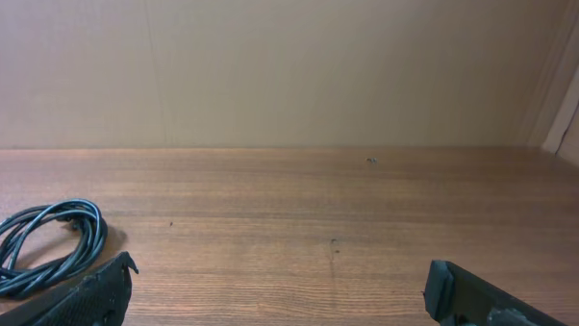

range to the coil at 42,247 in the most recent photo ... 0.365 meters.
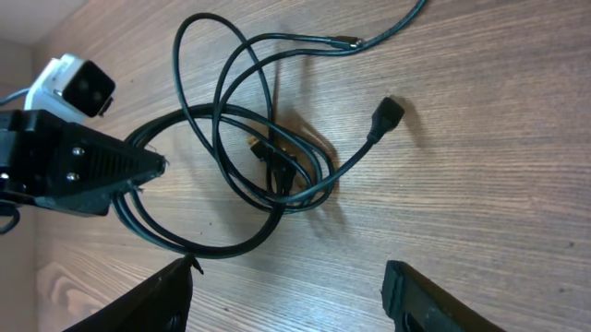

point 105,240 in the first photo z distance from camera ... 0.377 meters.
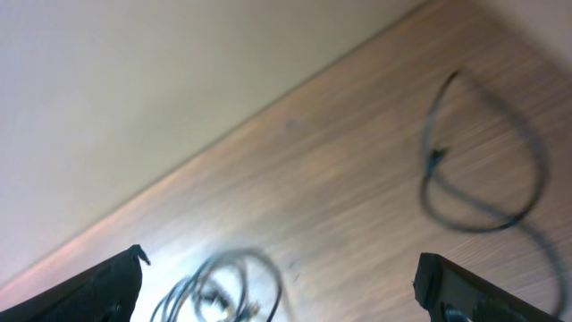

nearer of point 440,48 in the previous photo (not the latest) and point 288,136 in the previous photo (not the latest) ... Point 440,48 in the previous photo (not the latest).
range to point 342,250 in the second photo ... 0.283 meters.
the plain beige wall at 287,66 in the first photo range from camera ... 0.568 meters.
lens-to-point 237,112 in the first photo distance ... 0.604 meters.
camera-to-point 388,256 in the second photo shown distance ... 0.259 meters.
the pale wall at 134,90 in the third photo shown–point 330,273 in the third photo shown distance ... 0.391 meters.
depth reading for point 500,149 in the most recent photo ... 0.393 meters.
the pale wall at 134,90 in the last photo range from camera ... 0.420 meters.
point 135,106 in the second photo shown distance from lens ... 0.495 meters.
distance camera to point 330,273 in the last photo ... 0.425 meters.
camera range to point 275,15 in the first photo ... 0.529 meters.
